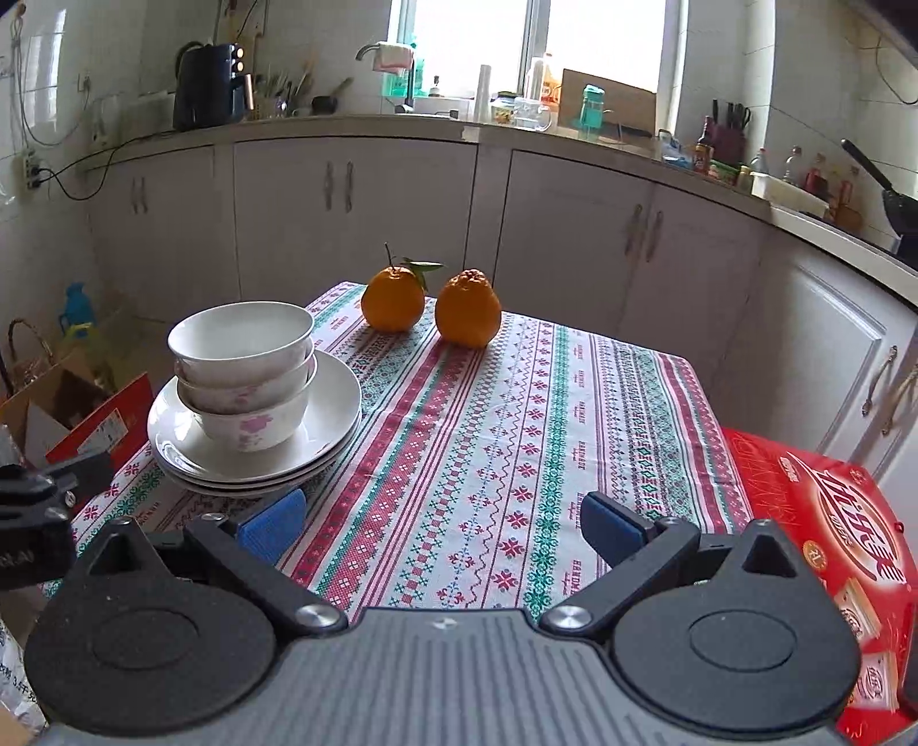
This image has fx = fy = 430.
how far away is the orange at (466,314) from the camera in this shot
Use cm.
about 49.0 centimetres
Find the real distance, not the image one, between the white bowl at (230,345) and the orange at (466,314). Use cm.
about 27.1 centimetres
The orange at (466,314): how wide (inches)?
about 3.1 inches
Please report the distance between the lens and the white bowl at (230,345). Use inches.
about 12.2 inches
